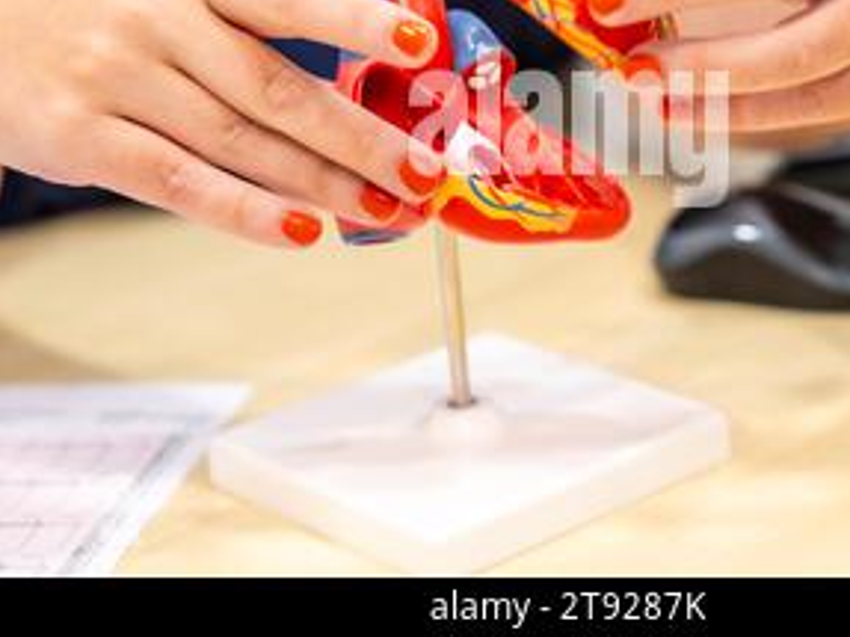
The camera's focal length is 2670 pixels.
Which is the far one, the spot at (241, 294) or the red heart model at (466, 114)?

spot at (241, 294)

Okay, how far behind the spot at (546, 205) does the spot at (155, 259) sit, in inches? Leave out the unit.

8.4

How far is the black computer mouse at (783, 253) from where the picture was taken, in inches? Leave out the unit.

32.6

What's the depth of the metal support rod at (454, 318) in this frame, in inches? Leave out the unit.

29.5

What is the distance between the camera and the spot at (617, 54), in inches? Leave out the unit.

29.1

